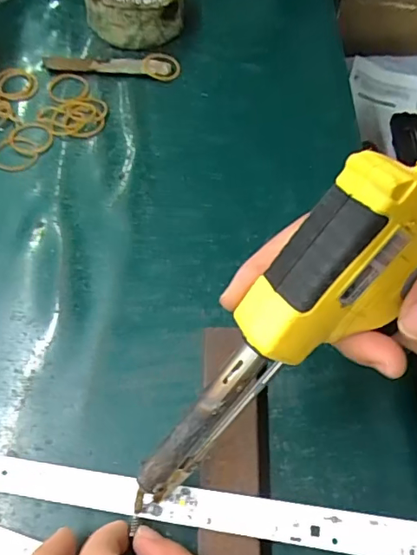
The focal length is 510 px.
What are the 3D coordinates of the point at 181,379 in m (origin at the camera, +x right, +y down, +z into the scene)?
(-0.015, 0.059, 0.287)

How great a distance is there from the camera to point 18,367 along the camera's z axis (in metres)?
0.292

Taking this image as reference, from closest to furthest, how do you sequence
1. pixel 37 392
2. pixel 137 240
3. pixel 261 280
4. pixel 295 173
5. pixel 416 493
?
pixel 261 280 → pixel 416 493 → pixel 37 392 → pixel 137 240 → pixel 295 173

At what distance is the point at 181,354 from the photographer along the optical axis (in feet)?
0.971

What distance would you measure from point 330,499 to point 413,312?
0.122 meters

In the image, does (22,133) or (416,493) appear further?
(22,133)

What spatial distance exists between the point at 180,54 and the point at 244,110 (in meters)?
0.086

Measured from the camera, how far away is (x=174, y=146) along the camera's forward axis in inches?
15.25

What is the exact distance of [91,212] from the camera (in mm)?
353

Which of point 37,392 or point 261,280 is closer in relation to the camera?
point 261,280

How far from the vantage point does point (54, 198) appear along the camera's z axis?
361 mm

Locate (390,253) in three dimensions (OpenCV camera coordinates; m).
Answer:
(0.065, -0.008, 0.181)

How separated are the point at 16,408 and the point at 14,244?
11.6cm

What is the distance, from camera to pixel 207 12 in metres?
0.491

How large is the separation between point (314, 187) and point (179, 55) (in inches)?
6.95

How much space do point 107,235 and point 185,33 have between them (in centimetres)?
22.9

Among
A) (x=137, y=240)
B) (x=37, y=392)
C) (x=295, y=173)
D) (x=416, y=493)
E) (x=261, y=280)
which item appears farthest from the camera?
(x=295, y=173)

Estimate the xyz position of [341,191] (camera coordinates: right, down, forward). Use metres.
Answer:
(0.046, -0.030, 0.179)

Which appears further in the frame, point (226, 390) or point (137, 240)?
point (137, 240)

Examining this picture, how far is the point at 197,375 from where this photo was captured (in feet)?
0.945

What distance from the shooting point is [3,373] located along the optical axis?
29.1cm

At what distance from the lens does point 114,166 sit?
37.4 cm
